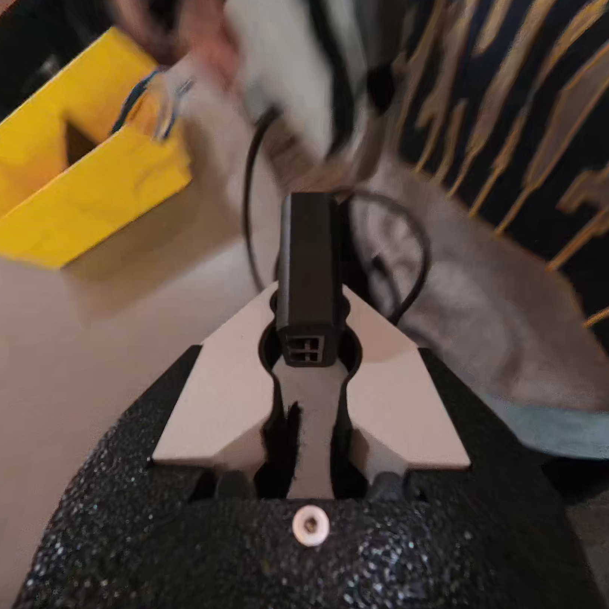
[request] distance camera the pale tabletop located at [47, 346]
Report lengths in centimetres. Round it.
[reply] 43 centimetres
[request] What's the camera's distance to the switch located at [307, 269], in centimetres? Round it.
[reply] 10 centimetres
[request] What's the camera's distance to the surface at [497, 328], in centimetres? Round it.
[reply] 23 centimetres
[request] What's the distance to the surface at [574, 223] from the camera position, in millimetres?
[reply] 165 millimetres
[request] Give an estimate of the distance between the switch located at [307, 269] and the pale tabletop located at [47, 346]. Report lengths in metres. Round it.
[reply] 0.51 metres
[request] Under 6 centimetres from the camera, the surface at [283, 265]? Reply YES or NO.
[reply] NO
